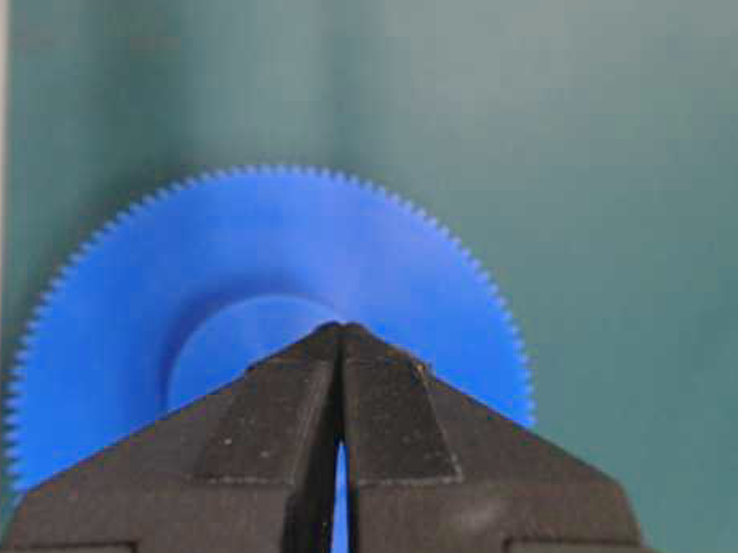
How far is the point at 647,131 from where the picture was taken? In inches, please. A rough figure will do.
It's roughly 13 inches from the lens.

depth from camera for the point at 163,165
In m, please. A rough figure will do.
Maybe 0.32 meters.

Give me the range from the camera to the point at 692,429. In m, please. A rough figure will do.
Maybe 0.30 meters.

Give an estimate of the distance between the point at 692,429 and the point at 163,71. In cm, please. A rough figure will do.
That's roughly 20 centimeters.

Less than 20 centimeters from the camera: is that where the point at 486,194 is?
Nope

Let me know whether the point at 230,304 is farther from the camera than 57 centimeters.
Nope

